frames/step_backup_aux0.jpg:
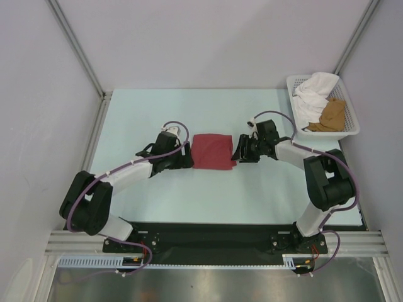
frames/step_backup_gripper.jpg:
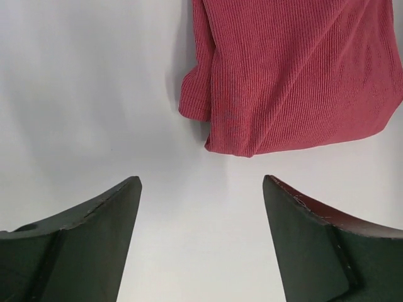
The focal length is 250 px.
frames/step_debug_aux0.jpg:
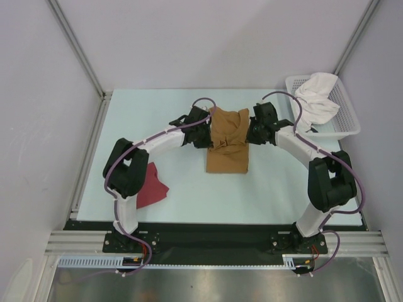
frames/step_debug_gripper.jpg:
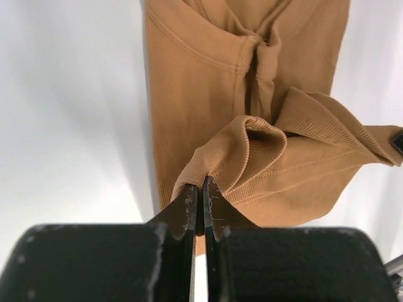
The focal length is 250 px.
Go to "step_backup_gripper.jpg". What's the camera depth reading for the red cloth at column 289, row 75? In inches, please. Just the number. 6.9
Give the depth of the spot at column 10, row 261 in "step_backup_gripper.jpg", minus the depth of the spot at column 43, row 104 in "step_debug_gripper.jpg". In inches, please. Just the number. -4.1
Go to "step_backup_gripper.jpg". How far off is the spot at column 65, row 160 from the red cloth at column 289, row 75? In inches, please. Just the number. 6.7
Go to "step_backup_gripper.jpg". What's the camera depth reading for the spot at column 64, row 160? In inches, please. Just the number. 6.6
